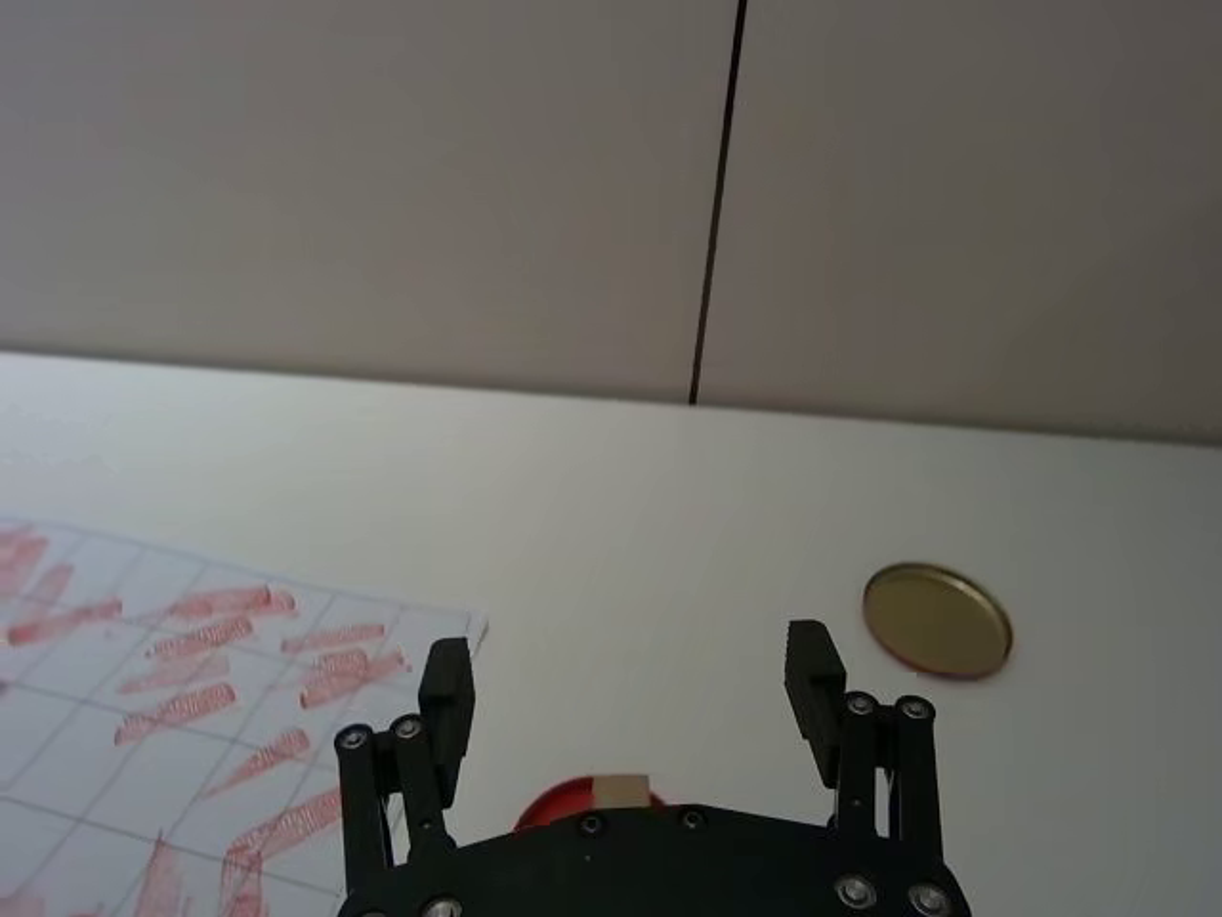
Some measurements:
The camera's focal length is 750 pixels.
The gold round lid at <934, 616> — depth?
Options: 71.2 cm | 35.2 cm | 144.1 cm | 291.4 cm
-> 35.2 cm
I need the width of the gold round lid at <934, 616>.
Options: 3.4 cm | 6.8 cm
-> 6.8 cm
